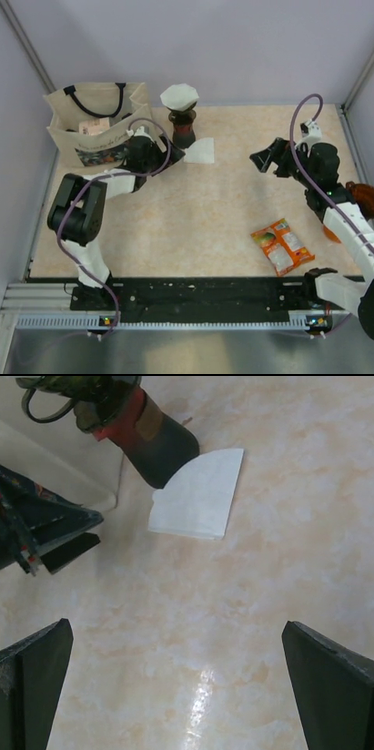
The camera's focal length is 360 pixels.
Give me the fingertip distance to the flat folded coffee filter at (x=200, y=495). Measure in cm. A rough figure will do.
About 32 centimeters.

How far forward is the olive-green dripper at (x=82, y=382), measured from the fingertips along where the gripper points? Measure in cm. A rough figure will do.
Roughly 29 centimeters ahead of the tips.

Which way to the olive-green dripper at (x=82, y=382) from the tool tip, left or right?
From what I can see, left.

